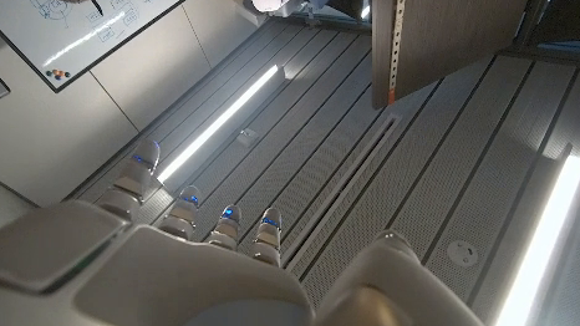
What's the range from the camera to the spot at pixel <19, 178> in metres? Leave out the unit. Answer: 1.74
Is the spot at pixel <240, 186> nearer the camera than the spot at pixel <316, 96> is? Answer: yes
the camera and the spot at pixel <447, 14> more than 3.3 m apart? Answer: no
